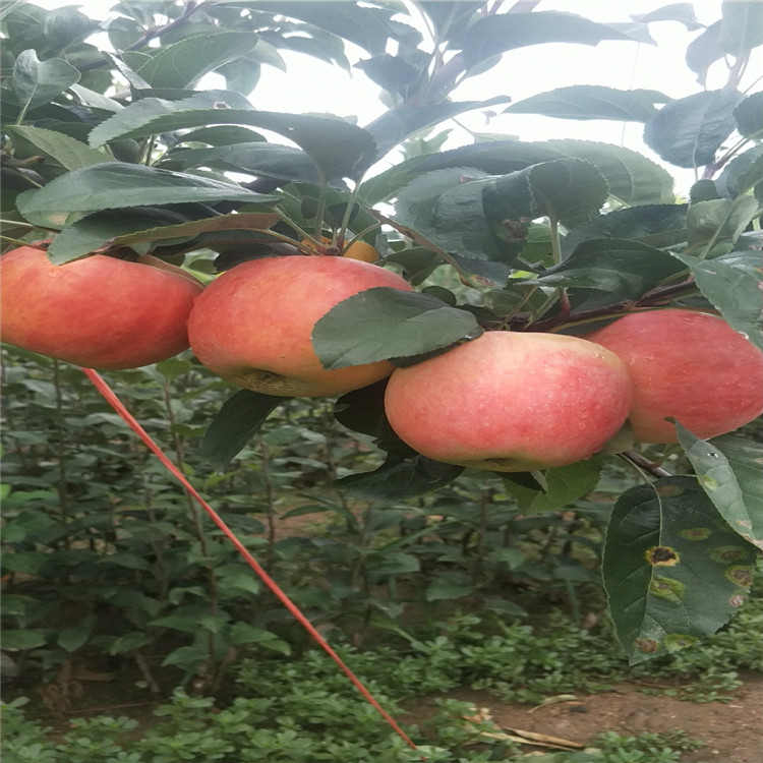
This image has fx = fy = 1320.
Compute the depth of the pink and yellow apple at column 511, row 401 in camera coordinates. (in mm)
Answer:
429 mm.
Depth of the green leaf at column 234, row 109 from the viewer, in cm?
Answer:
43.3 cm.
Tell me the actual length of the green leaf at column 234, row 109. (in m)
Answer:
0.095 m.
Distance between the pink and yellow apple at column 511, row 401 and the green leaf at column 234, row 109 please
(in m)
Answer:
0.132 m.
